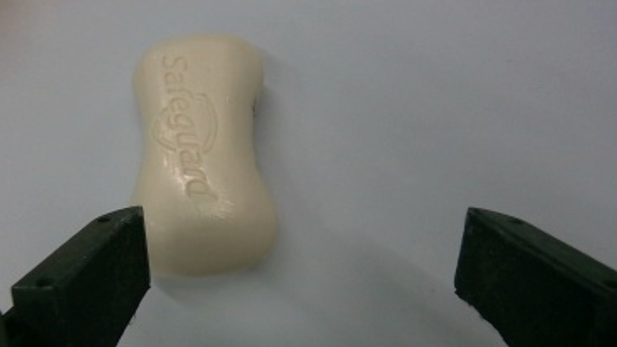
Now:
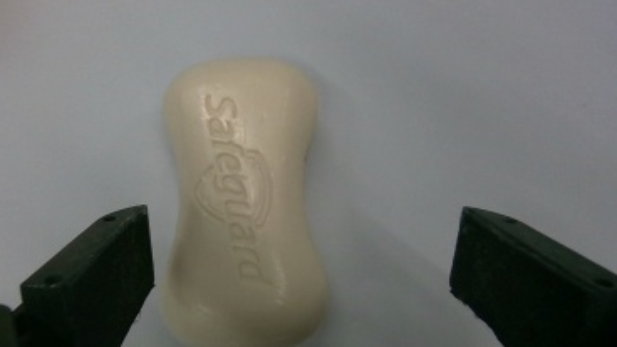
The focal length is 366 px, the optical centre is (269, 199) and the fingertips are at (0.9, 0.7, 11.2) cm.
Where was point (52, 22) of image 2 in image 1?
[45, 31]
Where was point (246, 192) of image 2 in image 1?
[195, 126]
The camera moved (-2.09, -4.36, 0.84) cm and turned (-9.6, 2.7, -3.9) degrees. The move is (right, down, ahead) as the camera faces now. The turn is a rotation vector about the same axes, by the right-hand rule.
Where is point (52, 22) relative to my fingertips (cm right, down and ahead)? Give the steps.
Same point in image 1: (45, 31)
Lens distortion: small
Without the rotation = (45, 31) rotated by (9.6, -2.7, 3.9) degrees = (11, -76)
Shift in y = -76 - 22 = -98 px
Pixels from centre = -76 - 199 = -275 px
Depth = (focal length * move down - pixels from centre * move ahead) / shift = (366 * (-4.36) - (-275) * 0.84) / (-98) = (-1595.76 - (-231)) / (-98) = -1364.76 / (-98) = 13.9 cm
Right of the camera = (x - centre x) * depth / focal length = (52 - 269) * 13.9 / 366 = -8.2 cm
Down from the camera = (y - centre y) * depth / focal length = (22 - 199) * 13.9 / 366 = -6.7 cm
From the fingertips = (right, down, depth) - fingertips = (-8.2, -6.7, 13.9) - (0.9, 0.7, 11.2) = (-9.1, -7.4, 2.7) cm
Would the fingertips close on that exact spot? no
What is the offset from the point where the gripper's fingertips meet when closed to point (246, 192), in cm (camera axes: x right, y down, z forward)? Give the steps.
Same point in image 1: (195, 126)
Lens distortion: small
Without the rotation = (195, 126) rotated by (9.6, -2.7, 3.9) degrees = (180, 52)
Shift in y = 52 - 192 = -140 px
Pixels from centre = 52 - 199 = -147 px
Depth = (focal length * move down - pixels from centre * move ahead) / shift = (366 * (-4.36) - (-147) * 0.84) / (-140) = (-1595.76 - (-123.48)) / (-140) = -1472.28 / (-140) = 10.5 cm
Right of the camera = (x - centre x) * depth / focal length = (246 - 269) * 10.5 / 366 = -0.7 cm
Down from the camera = (y - centre y) * depth / focal length = (192 - 199) * 10.5 / 366 = -0.2 cm
From the fingertips = (right, down, depth) - fingertips = (-0.7, -0.2, 10.5) - (0.9, 0.7, 11.2) = (-1.6, -0.9, -0.7) cm
Would the fingertips close on that exact spot? yes
